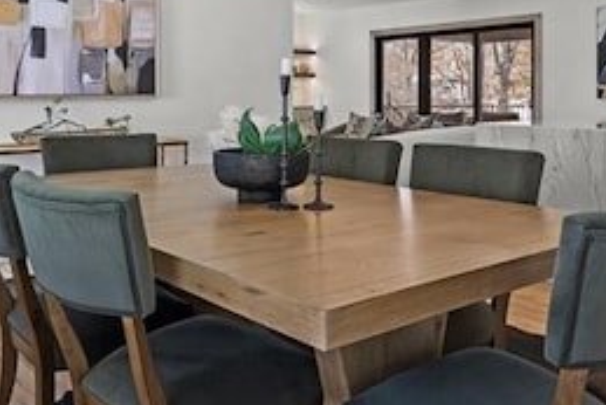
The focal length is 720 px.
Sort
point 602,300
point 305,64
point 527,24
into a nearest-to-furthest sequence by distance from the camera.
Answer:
point 602,300 < point 527,24 < point 305,64

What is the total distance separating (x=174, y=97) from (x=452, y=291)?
3.31 metres

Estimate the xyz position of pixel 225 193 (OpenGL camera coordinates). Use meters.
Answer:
(-0.26, 0.04, -2.48)

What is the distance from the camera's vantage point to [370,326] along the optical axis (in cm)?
129

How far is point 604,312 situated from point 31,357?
1524mm

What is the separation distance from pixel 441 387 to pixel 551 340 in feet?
1.40

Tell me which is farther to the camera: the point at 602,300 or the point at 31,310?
the point at 31,310

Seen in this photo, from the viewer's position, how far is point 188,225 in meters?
1.90

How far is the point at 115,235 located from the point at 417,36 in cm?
886

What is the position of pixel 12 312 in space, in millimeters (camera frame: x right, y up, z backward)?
(-868, -317, -2230)

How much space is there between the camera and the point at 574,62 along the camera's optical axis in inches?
311

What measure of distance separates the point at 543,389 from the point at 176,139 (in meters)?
3.13

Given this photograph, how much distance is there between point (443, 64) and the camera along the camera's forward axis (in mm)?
9609

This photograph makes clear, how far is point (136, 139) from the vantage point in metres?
3.25

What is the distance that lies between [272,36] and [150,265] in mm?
3586

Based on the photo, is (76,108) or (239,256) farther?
(76,108)

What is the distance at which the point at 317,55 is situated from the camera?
11117 mm

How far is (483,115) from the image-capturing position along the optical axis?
925 centimetres

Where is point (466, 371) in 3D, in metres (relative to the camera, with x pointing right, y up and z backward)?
(0.36, -0.36, -1.66)

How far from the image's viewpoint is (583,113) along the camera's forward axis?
7.90 meters

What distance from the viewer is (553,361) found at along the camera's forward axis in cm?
120

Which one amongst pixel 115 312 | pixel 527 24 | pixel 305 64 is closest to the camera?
pixel 115 312

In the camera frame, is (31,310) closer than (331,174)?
Yes
